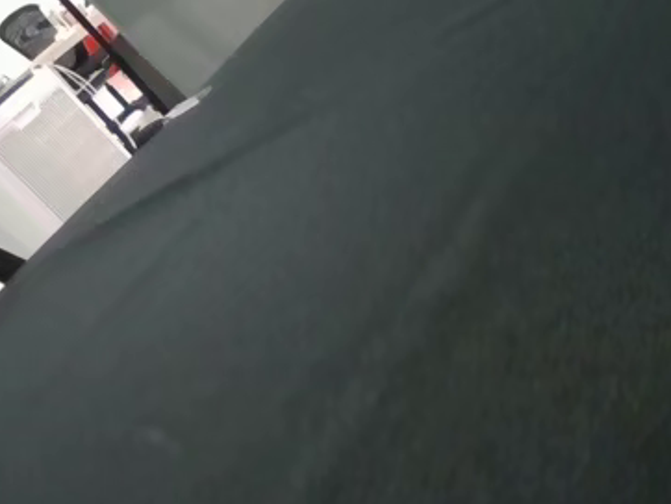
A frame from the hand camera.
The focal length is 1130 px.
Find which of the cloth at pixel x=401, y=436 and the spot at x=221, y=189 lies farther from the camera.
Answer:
the spot at x=221, y=189
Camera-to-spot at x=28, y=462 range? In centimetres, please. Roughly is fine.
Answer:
38 centimeters
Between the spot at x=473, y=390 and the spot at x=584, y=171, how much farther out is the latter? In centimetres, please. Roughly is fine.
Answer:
4 centimeters
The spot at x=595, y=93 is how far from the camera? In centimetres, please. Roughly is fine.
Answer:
29 centimeters
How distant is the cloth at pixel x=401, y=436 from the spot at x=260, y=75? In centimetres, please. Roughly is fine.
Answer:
51 centimeters
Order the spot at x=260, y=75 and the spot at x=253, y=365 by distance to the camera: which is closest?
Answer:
the spot at x=253, y=365
